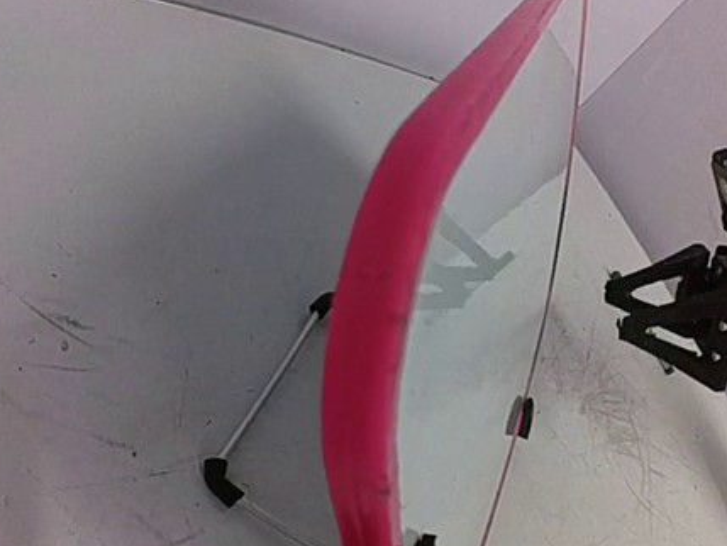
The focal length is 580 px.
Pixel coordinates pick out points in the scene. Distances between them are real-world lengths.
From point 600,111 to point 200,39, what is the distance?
0.684 metres

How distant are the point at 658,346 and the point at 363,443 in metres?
0.315

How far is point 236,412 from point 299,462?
43mm

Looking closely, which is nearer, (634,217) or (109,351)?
(109,351)

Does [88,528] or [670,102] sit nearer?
[88,528]

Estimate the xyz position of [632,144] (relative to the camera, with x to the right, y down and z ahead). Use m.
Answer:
(0.431, -0.208, 0.843)

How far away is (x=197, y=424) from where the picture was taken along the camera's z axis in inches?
11.12

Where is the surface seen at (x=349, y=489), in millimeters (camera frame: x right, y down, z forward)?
(-2, 28, 70)

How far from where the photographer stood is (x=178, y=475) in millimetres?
261

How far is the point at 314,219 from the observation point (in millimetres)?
429

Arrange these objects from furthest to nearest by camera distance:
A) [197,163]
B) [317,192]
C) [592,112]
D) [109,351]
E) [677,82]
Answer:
[592,112]
[677,82]
[317,192]
[197,163]
[109,351]

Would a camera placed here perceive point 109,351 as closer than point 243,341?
Yes

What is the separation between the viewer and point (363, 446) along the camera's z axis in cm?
6.8

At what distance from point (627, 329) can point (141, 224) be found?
1.004 feet

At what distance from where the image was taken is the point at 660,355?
0.326 m

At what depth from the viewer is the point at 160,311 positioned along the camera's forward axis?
0.312m

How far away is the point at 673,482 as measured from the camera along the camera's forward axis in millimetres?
479

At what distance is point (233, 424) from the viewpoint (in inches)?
11.57

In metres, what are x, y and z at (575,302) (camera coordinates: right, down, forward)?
(0.220, 0.031, 0.571)

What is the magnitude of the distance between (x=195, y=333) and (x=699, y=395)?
1.976ft

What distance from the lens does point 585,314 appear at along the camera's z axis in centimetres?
56.6

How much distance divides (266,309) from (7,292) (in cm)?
15.6

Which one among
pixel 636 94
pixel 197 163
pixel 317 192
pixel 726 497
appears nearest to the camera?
pixel 197 163
